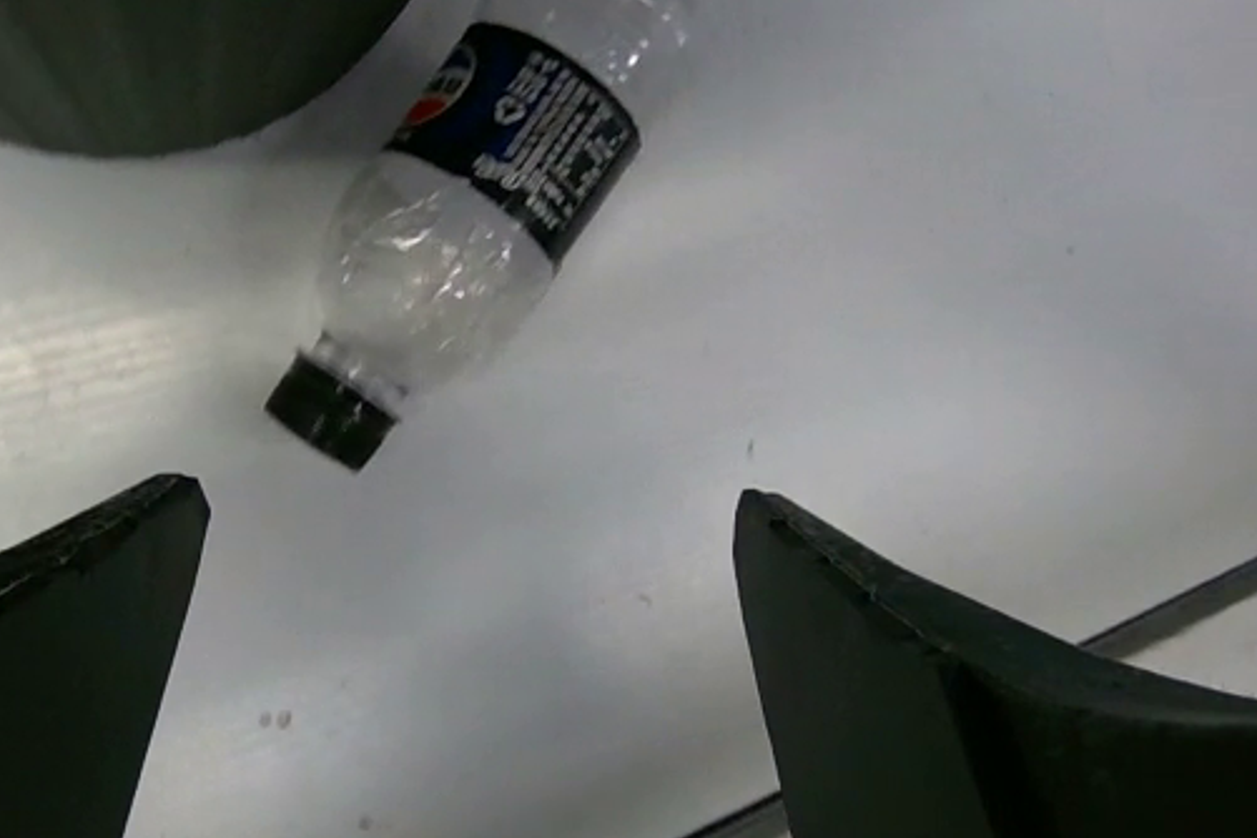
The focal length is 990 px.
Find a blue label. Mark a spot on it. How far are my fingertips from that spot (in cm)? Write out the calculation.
Where the fingertips would meet: at (461, 508), depth: about 14.9 cm
Blue label: at (515, 119), depth: about 22.7 cm
Ahead = object depth - fingertip depth = 22.7 - 14.9 = 7.8 cm
Right of the fingertips: about 0.9 cm
Down from the fingertips: about -8.1 cm
Straight-line distance = sqrt(ahead^2 + right^2 + down^2) = sqrt(7.8^2 + 0.9^2 + (-8.1)^2) = 11.3 cm
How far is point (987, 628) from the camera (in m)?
0.09
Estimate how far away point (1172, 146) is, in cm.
36.0
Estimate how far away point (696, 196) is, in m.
0.30
